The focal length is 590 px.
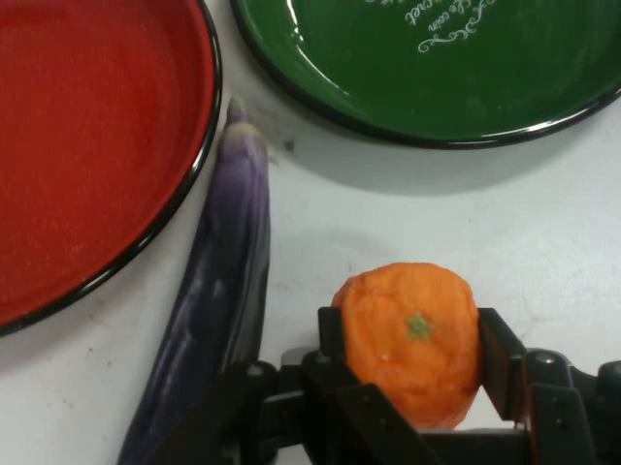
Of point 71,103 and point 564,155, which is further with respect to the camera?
point 71,103

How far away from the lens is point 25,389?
25.9 cm

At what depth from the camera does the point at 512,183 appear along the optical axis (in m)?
0.283

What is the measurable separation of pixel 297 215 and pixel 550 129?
4.76 inches

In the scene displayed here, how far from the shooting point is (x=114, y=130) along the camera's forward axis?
1.003ft

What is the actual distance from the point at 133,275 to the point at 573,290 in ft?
0.656

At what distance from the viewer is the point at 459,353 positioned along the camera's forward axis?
0.541 feet

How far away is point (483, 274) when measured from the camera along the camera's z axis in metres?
0.267

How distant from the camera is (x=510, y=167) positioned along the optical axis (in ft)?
0.939

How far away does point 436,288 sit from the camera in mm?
178

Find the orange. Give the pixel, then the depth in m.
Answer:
[411, 344], 0.166 m

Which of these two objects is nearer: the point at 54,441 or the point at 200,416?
the point at 200,416

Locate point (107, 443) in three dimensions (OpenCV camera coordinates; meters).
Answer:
(-0.085, 0.089, 0.248)

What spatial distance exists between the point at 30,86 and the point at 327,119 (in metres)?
0.167

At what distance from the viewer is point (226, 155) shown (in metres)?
0.263

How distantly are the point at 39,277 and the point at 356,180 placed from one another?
0.157m

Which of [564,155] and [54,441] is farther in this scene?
[564,155]

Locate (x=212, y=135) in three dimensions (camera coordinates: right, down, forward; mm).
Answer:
(-45, -44, 267)
